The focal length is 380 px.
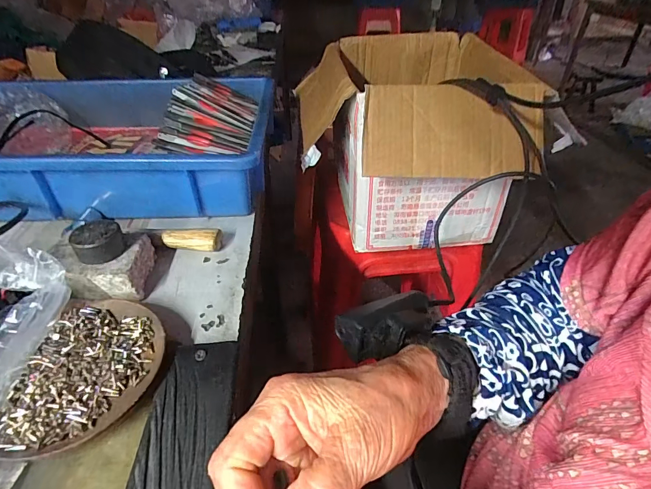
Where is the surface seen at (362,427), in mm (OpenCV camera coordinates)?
(17, 84, 176)

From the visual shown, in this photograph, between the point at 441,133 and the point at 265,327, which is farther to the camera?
the point at 265,327

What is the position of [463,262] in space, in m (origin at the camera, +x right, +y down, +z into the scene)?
(0.250, 0.033, 0.692)

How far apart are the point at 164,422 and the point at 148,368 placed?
43 mm

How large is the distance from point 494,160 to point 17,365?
1.533 feet

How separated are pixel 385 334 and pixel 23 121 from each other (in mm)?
611

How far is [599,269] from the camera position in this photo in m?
0.260

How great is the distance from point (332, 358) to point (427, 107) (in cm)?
74.0

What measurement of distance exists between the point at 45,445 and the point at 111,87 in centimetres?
52.5

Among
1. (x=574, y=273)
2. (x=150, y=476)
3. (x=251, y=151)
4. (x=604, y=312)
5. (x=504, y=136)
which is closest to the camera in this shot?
(x=150, y=476)

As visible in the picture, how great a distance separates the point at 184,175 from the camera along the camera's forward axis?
0.372 meters

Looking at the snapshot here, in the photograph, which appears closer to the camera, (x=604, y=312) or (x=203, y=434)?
(x=203, y=434)

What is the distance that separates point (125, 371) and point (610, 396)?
286 millimetres

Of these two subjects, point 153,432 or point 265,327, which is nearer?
point 153,432

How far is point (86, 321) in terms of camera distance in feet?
0.914

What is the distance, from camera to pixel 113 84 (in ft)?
1.881

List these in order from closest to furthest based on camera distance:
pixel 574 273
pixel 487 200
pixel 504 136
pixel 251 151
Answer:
pixel 574 273, pixel 251 151, pixel 504 136, pixel 487 200

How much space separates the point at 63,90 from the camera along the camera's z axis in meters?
0.562

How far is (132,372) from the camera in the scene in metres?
0.252

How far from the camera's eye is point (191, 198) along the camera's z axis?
0.402 meters

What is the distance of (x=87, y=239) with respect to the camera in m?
0.308

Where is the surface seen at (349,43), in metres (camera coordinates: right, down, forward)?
(0.042, -0.347, 0.660)

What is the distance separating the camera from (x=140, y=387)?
0.242 meters
